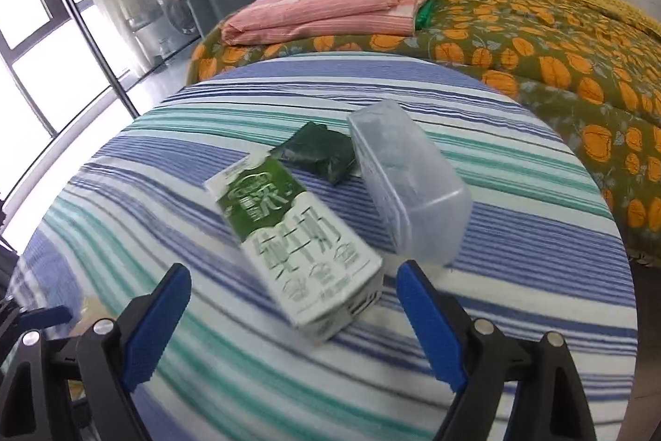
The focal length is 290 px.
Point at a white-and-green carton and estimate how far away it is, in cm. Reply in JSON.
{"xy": [319, 271], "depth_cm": 12.2}
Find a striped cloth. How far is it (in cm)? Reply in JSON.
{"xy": [241, 405], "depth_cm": 12.0}
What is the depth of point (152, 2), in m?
2.022
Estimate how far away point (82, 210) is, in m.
0.294
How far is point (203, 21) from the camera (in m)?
1.428
